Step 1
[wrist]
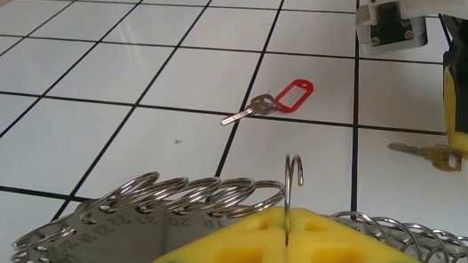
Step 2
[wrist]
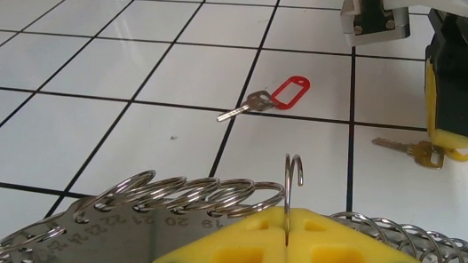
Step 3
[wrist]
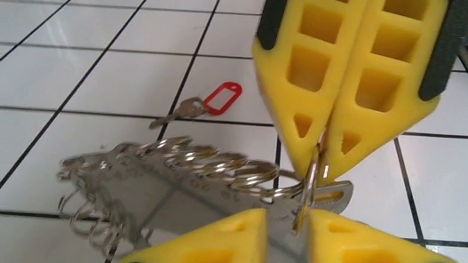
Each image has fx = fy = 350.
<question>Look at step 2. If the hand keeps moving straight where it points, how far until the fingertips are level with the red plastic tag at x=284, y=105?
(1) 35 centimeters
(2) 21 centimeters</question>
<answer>(2)</answer>
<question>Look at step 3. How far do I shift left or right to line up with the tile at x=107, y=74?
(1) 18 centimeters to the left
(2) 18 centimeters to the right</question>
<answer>(1)</answer>
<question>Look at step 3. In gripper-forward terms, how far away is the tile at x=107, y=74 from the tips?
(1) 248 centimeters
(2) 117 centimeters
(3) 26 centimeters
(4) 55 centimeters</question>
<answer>(3)</answer>
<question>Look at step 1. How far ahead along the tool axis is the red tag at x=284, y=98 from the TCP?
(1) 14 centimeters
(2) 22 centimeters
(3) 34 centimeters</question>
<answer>(2)</answer>
